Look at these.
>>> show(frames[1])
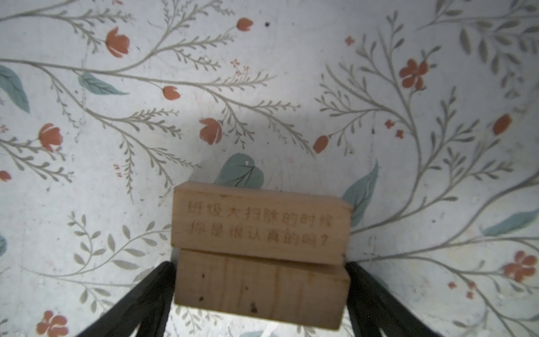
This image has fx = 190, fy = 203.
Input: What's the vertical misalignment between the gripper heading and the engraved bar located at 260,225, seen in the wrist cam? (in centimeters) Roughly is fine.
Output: up by 3 centimetres
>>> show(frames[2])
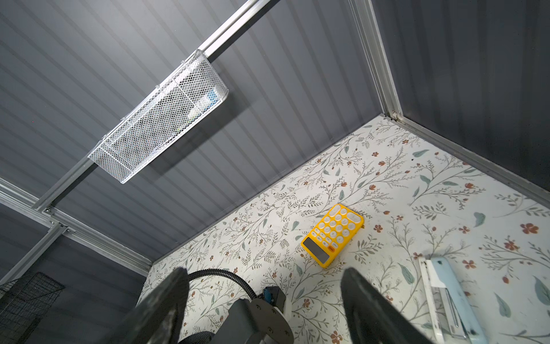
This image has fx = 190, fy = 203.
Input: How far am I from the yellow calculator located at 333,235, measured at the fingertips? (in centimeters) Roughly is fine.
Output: 39 centimetres
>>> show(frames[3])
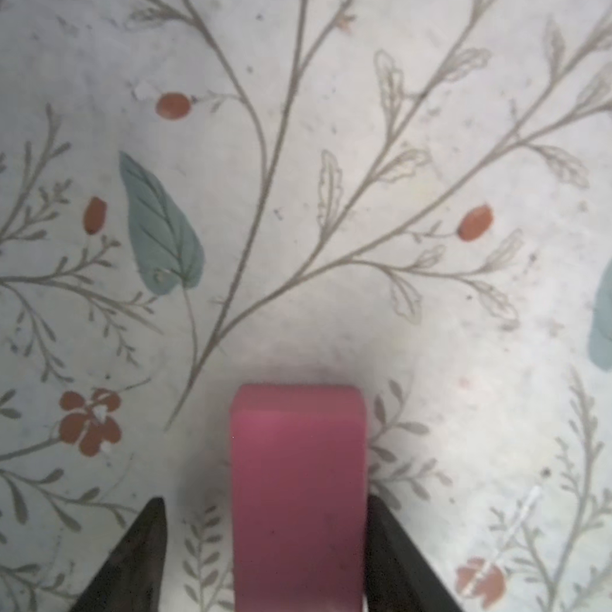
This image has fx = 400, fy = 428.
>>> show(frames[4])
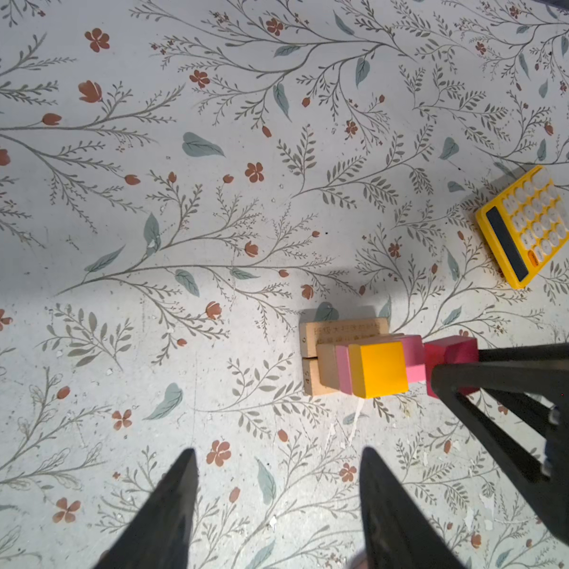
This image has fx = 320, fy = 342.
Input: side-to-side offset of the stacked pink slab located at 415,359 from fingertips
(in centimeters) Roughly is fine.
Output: right by 9 centimetres
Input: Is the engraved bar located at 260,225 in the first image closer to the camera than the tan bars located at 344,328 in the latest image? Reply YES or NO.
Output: YES
